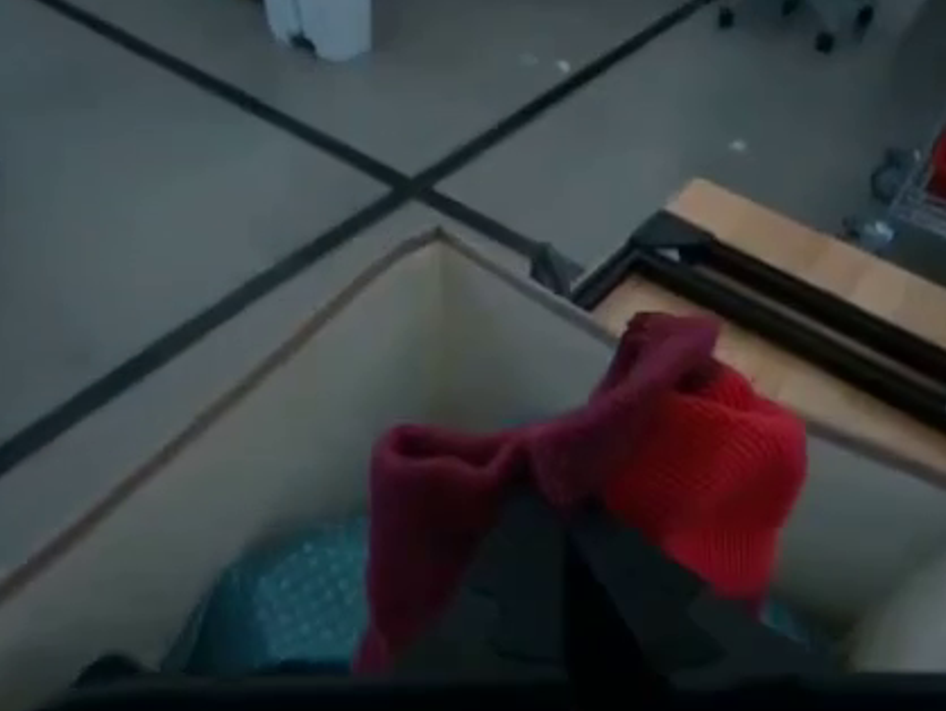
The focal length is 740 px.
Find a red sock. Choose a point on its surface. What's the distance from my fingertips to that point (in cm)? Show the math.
Where the fingertips would meet: pixel (571, 527), depth ≈ 11.0 cm
Red sock: pixel (646, 469), depth ≈ 9.8 cm
Forward = object depth - fingertip depth = 9.8 - 11.0 = -1.2 cm
Right of the fingertips ≈ 0.9 cm
Down from the fingertips ≈ -1.0 cm
Straight-line distance = sqrt(forward^2 + right^2 + down^2) = sqrt((-1.2)^2 + 0.9^2 + (-1.0)^2) = 1.8 cm
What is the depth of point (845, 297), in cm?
66.6
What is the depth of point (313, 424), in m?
0.326
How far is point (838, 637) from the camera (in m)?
0.343
